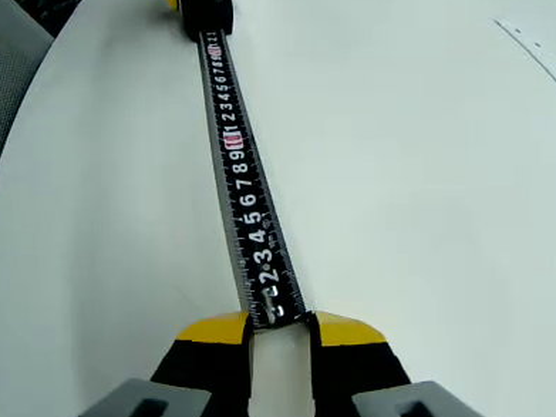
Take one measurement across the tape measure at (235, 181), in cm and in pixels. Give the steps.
True span ≈ 2.5 cm
Edges: (217, 187), (262, 173)
Span in pixels = √((262 - 217)² + (187 - 173)²) = 47 px
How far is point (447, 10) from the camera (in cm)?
28.5
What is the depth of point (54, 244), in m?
0.152
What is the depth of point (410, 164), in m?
0.168
